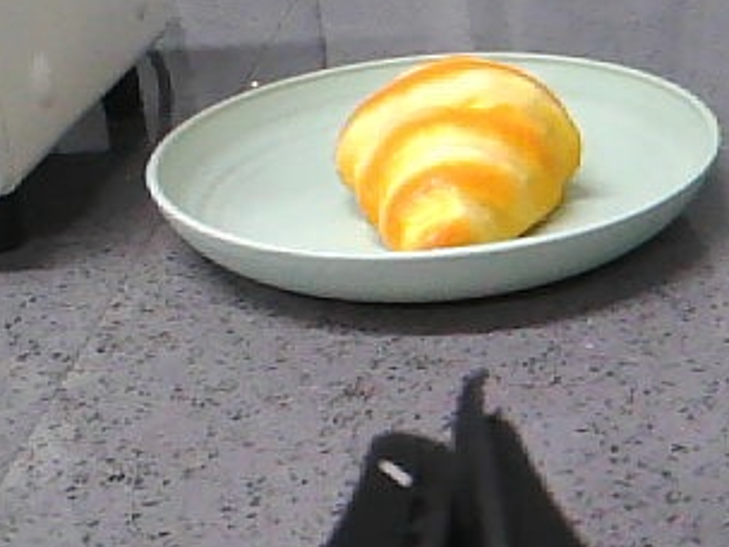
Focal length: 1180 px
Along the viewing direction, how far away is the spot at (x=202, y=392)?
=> roughly 32.7 cm
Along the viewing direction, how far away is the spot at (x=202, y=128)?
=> roughly 45.1 cm
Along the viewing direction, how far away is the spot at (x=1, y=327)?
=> roughly 37.2 cm
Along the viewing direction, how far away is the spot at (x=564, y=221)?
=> roughly 39.1 cm
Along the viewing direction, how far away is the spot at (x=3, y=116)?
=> roughly 38.8 cm
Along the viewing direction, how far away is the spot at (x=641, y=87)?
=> roughly 44.5 cm
